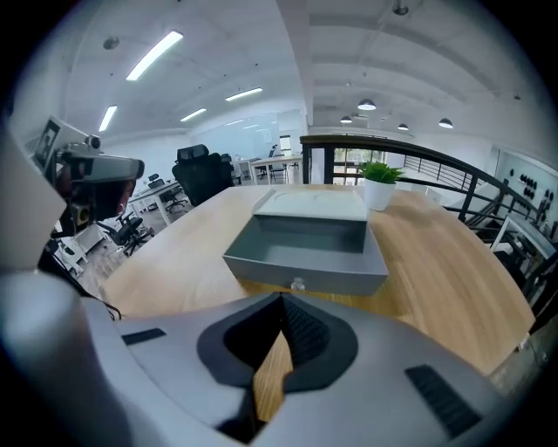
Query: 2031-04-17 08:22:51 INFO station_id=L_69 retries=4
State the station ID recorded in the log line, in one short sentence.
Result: The station ID is L_69.
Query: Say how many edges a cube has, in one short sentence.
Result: A cube has 12 edges.
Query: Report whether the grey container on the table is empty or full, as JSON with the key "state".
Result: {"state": "empty"}
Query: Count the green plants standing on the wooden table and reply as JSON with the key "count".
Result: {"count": 1}
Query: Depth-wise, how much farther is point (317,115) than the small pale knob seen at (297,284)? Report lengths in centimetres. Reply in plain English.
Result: Something like 453.8 cm.
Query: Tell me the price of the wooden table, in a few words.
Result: Can't tell from the photo.
